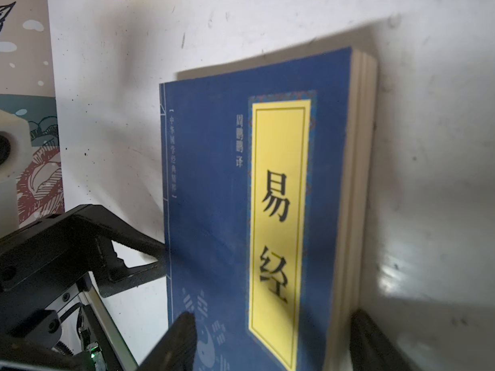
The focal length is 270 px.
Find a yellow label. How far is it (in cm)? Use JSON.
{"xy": [281, 119], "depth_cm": 9.2}
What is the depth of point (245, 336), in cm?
11.8
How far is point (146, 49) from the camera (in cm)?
19.1
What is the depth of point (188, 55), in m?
0.152
